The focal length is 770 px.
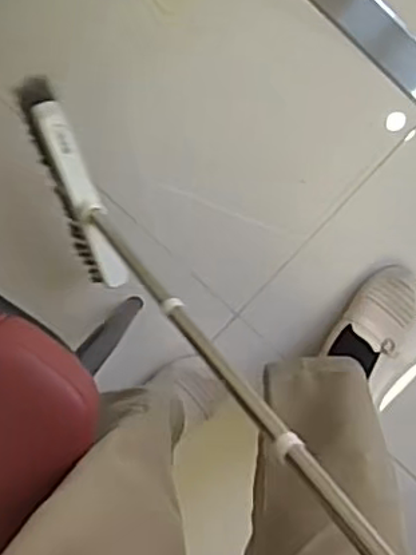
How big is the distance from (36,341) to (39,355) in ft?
0.041

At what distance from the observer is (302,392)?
3.232ft

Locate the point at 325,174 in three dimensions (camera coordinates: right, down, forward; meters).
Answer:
(0.175, -0.153, 1.116)

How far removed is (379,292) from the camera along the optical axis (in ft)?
3.688

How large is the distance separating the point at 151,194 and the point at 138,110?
0.135 meters

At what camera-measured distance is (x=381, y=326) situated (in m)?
1.121

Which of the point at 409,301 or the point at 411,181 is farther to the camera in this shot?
the point at 411,181

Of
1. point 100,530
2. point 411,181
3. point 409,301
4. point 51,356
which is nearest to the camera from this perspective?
point 100,530

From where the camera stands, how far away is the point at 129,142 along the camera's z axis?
1.213 metres

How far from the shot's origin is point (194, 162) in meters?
1.197

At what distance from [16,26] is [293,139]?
1.496ft

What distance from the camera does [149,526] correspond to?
0.701 meters

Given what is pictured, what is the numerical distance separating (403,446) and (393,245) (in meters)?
0.505

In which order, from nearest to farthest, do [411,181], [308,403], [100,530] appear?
[100,530]
[308,403]
[411,181]

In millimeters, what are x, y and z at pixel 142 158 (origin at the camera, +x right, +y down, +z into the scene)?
(-104, -190, 1213)

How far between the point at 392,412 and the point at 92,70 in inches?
47.02

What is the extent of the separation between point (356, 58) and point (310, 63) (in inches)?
2.75

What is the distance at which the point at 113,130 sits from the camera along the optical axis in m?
1.214

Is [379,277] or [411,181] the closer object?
[379,277]

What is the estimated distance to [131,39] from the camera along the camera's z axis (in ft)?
3.802

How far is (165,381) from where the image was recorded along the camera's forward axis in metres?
1.201

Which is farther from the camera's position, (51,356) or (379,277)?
(379,277)

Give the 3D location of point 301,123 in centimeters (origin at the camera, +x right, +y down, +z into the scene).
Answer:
(13.9, -22.9, 111.6)
